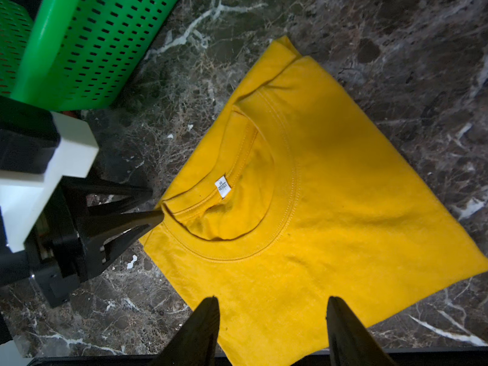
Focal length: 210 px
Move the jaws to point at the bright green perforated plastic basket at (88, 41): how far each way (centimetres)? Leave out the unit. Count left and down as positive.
(+15.0, -11.2)
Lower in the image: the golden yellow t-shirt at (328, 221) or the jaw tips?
the jaw tips
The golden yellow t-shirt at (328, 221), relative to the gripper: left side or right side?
right
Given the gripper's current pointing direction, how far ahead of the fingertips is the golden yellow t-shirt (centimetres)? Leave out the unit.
8.4
